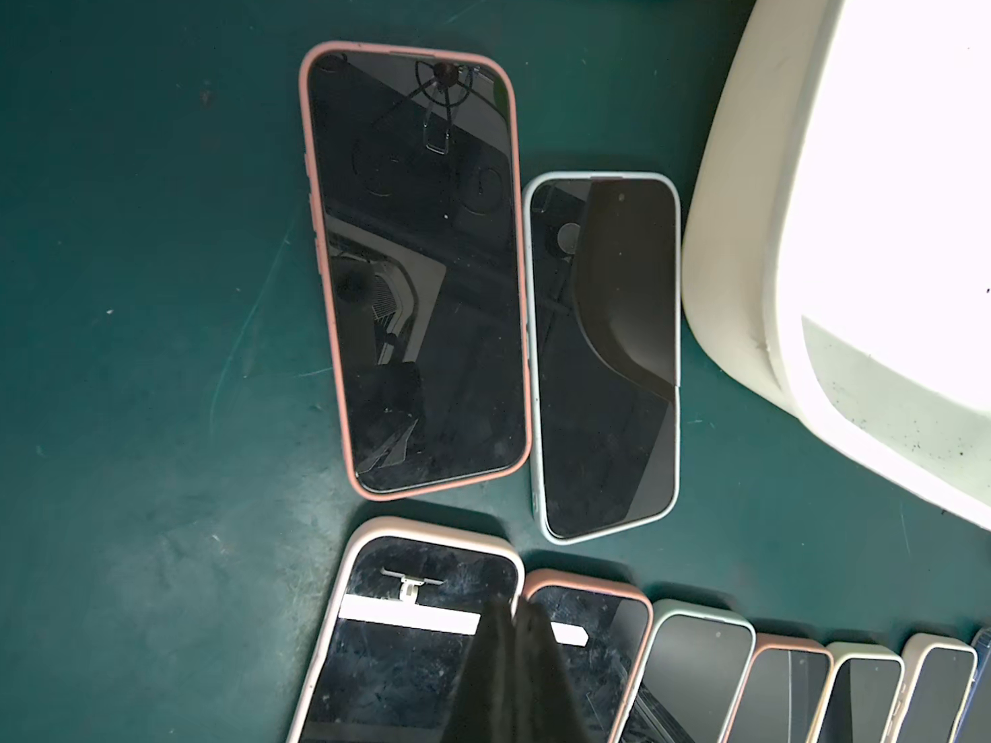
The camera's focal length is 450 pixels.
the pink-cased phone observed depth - 0.17 m.
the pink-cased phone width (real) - 0.08 m.
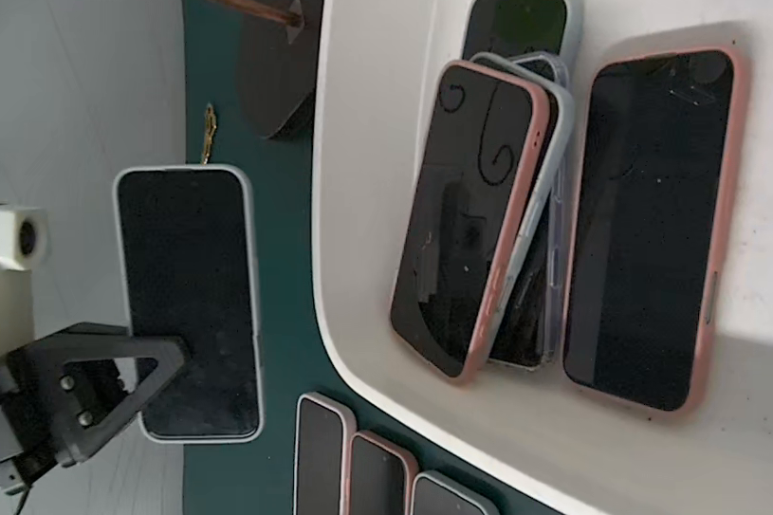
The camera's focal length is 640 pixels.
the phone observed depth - 0.35 m.
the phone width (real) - 0.07 m.
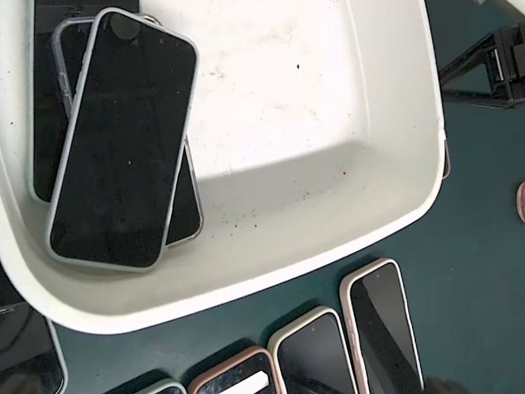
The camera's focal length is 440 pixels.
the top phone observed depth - 0.26 m.
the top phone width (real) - 0.07 m.
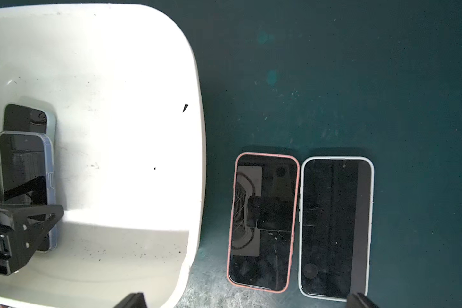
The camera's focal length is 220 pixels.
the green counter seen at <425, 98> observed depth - 0.23 m.
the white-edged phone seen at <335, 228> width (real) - 0.08 m.
